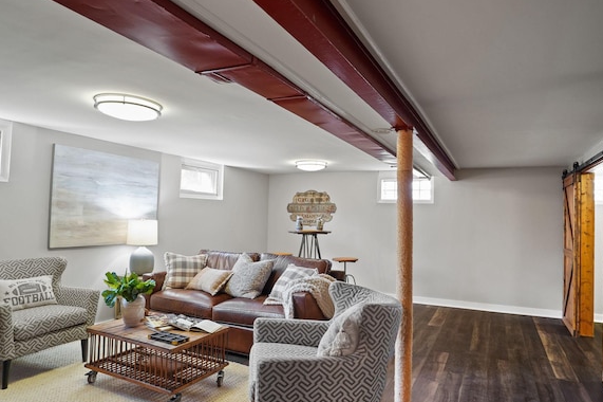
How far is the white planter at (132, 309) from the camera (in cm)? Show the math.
Opposite edges: (138, 295), (138, 325)
Physical span ≈ 24.9 cm
Span in the image = 325 − 295 = 30 px
Focal length ≈ 380 px
Depth = focal length × physical span / span in the image = 380 × 24.9 / 30 = 315.4 cm
